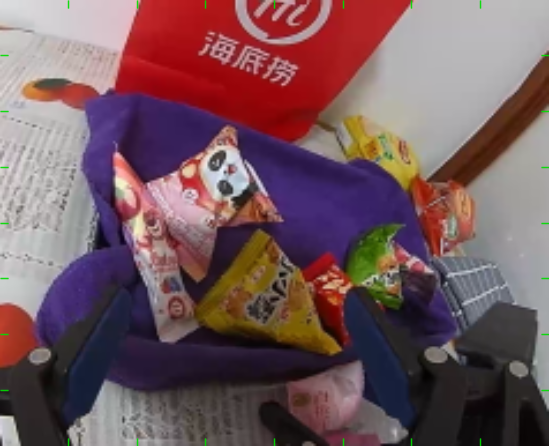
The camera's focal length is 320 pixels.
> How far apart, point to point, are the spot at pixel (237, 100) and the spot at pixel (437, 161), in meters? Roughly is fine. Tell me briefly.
Close to 0.55 meters.
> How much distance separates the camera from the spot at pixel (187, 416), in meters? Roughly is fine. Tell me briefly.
Somewhere near 0.15 meters.
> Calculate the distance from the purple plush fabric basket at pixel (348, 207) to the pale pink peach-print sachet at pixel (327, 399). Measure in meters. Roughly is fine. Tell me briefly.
About 0.22 meters apart.
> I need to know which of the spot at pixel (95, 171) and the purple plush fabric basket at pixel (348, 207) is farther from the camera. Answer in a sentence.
That would be the purple plush fabric basket at pixel (348, 207).
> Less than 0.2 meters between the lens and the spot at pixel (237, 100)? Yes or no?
no
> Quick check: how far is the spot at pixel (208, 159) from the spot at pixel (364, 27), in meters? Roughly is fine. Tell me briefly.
0.20 meters
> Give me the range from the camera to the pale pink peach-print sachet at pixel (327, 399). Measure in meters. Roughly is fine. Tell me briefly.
Depth: 0.18 meters.
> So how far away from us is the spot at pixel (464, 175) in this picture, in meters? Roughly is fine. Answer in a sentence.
I'd say 0.65 meters.
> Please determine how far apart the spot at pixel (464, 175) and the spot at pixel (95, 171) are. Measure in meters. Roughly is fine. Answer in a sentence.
My estimate is 0.73 meters.
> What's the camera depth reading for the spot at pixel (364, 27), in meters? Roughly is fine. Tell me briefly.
Close to 0.25 meters.
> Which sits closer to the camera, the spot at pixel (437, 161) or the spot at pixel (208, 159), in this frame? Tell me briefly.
Closer: the spot at pixel (208, 159)
